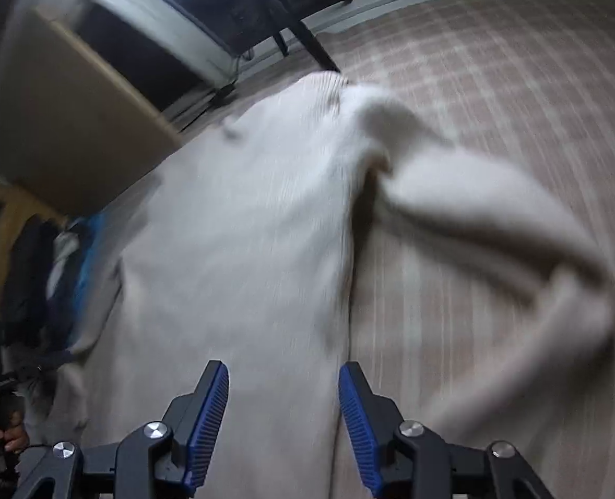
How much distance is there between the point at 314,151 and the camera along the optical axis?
290mm

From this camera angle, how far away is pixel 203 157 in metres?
0.407

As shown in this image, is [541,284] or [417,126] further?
[417,126]

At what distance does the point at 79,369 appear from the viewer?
43.1 centimetres

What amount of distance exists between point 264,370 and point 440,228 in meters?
0.163

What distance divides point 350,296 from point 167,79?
1.946 ft

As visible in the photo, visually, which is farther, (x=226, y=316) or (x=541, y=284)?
(x=226, y=316)

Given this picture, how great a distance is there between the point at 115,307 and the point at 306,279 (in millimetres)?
360

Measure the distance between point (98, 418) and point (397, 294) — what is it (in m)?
0.423

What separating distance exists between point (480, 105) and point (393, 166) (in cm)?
10.4

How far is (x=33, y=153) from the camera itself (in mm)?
541

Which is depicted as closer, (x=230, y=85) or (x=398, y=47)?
(x=398, y=47)

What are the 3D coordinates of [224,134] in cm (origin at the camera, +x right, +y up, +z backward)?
(-10.7, 15.6, -39.7)

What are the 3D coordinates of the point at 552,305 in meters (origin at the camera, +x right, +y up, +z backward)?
(0.144, -0.027, -0.144)

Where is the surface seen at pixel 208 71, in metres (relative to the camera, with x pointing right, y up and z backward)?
(-0.175, 0.340, -0.512)

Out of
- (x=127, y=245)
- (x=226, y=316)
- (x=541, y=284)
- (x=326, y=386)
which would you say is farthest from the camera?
(x=127, y=245)

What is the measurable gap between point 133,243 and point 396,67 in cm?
43.4

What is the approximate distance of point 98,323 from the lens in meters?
0.435

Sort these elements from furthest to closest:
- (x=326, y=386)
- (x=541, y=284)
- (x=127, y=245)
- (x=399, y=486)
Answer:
(x=127, y=245)
(x=326, y=386)
(x=541, y=284)
(x=399, y=486)

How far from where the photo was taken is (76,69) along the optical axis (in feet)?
1.249

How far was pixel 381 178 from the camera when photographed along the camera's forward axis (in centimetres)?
23.5

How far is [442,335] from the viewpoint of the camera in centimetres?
17.7

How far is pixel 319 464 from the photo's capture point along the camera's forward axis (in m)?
0.177
